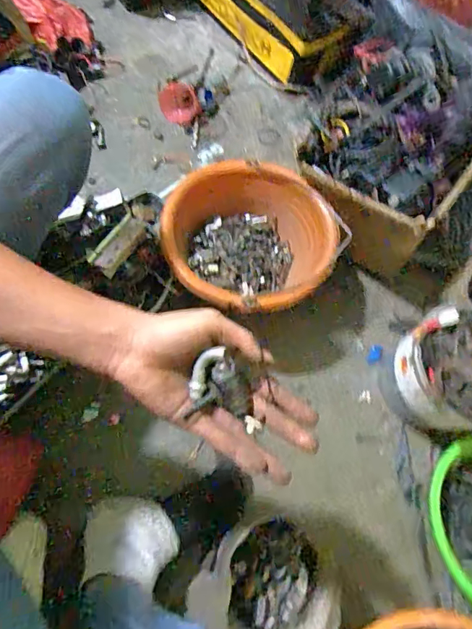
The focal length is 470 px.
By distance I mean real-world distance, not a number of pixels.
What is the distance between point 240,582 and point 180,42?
1025mm

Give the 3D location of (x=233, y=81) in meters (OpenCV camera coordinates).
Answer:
(-0.005, -0.529, 0.990)

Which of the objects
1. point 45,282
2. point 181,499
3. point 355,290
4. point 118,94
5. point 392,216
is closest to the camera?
point 45,282

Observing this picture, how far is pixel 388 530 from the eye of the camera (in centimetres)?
75.2

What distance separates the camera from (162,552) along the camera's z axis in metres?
0.63

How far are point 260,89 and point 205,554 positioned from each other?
87.4 cm

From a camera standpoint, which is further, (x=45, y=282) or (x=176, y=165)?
(x=176, y=165)

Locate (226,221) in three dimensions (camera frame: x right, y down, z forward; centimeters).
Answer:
(-1.7, -16.3, 78.2)

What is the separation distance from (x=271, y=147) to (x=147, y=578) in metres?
0.76

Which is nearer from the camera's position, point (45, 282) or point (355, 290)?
point (45, 282)

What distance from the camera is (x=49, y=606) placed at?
53.4 centimetres

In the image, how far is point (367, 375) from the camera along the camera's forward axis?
2.677 ft

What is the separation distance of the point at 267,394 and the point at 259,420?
0.02 m

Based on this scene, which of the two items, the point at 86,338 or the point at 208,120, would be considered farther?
the point at 208,120

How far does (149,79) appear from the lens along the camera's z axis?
0.94m

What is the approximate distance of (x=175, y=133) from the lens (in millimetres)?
937

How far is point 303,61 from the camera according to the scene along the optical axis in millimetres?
917

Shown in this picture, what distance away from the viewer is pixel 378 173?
2.198 feet

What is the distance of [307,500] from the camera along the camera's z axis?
793 mm

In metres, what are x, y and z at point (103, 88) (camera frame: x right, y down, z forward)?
(-0.284, -0.488, 0.928)

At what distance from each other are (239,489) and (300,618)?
165mm

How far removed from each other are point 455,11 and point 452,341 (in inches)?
22.19

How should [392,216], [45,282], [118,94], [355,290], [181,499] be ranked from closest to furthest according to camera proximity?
[45,282], [392,216], [181,499], [355,290], [118,94]
